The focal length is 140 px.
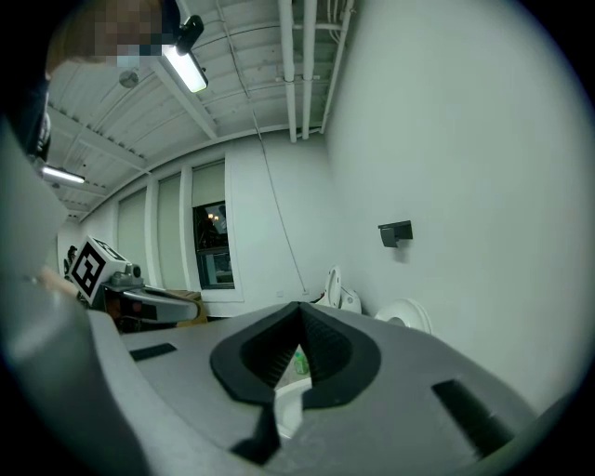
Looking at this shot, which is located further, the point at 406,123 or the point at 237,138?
the point at 237,138

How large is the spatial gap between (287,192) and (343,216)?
2.593 feet

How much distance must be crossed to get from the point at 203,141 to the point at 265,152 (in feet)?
3.33

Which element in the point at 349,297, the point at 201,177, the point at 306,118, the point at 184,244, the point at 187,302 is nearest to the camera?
the point at 187,302

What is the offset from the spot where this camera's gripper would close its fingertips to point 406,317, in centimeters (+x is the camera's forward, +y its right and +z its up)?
(23.4, 35.2, -21.4)

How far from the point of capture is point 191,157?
1.89 metres

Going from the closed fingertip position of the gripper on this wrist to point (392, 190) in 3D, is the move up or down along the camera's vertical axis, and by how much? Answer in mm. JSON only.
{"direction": "up", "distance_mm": 315}

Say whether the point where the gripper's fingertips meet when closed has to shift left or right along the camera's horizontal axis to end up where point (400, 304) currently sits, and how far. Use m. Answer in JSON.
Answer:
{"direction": "right", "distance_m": 0.378}

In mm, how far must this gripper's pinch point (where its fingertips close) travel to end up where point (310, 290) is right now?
1813

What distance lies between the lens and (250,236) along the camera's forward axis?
181.7 centimetres

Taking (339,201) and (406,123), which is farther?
(339,201)

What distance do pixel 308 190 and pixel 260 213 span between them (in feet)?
2.32

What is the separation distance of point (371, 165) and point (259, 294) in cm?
190.8

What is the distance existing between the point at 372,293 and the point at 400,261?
0.53 m

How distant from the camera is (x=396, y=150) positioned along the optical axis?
0.61 m

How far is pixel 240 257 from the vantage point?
180.5 centimetres

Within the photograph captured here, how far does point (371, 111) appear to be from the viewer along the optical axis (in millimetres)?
701

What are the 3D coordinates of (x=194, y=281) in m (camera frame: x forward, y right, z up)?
(1.886, -1.655, -0.761)

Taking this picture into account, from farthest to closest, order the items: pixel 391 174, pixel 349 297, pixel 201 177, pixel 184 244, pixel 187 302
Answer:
pixel 201 177 > pixel 184 244 > pixel 349 297 > pixel 391 174 > pixel 187 302

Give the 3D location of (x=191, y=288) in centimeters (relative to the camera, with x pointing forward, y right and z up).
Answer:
(179.4, -165.1, -85.5)

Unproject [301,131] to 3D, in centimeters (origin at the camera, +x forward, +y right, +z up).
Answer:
(176.2, 5.0, 147.5)

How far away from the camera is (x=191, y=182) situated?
6.616 feet

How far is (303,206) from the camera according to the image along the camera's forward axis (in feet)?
5.98

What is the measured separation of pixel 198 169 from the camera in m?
2.06

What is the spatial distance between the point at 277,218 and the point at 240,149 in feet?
4.14

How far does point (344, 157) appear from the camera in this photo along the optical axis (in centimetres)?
133.8

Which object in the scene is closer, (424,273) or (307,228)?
(424,273)
